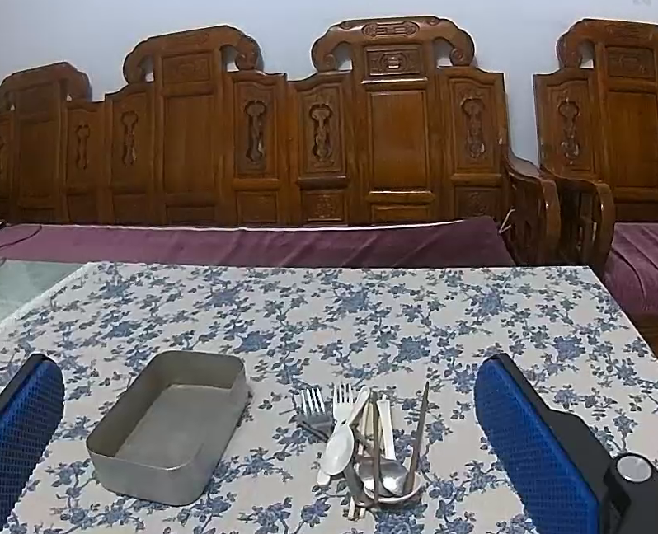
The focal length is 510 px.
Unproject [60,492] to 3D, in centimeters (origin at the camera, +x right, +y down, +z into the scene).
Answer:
(-27.3, 24.7, 44.6)

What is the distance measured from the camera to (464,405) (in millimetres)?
584

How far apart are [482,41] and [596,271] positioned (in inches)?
33.86

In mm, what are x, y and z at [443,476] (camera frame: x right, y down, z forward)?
(119, 214, 479)

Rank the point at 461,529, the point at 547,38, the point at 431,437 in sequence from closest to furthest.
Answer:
the point at 461,529 < the point at 431,437 < the point at 547,38

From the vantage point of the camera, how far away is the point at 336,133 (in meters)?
1.57

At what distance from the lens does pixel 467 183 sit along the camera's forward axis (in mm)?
1521

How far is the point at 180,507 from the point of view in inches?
17.59

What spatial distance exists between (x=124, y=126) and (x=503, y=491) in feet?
5.61

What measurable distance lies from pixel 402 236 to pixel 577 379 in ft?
2.85

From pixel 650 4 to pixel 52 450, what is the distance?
195.3cm

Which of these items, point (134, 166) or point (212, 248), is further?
point (134, 166)

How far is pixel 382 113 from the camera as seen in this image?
1.54 m

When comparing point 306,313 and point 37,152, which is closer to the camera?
point 306,313

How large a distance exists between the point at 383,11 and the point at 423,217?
2.209 feet

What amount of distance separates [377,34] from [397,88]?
0.613 feet

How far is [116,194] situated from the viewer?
1.73m

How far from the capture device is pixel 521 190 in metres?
1.20

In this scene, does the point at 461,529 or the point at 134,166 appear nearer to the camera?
the point at 461,529

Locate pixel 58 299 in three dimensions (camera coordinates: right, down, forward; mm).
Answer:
(-521, 72, 887)

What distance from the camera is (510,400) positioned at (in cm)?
10.1

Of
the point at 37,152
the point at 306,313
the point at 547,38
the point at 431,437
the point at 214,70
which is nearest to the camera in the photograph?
the point at 431,437

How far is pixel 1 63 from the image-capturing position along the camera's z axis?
174.8 centimetres
